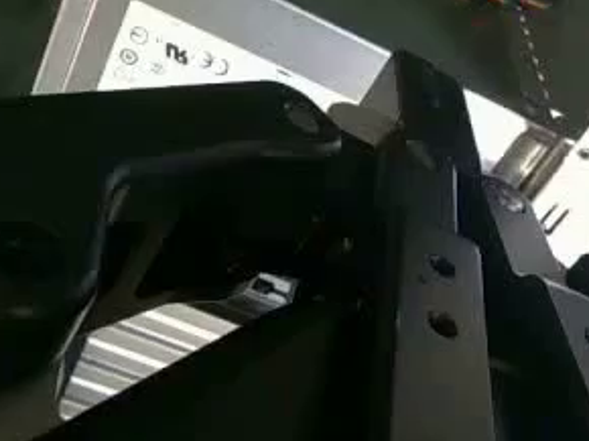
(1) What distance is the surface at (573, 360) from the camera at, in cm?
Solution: From where the picture was taken, the surface at (573, 360) is about 8.4 centimetres away.
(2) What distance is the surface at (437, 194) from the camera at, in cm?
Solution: From where the picture was taken, the surface at (437, 194) is about 10.8 centimetres away.
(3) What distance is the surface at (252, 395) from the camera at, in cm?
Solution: From where the picture was taken, the surface at (252, 395) is about 7.6 centimetres away.
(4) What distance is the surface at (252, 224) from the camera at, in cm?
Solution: From where the picture was taken, the surface at (252, 224) is about 10.6 centimetres away.
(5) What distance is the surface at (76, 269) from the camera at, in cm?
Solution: From where the picture was taken, the surface at (76, 269) is about 7.4 centimetres away.
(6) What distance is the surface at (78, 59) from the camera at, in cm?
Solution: From where the picture was taken, the surface at (78, 59) is about 22.7 centimetres away.
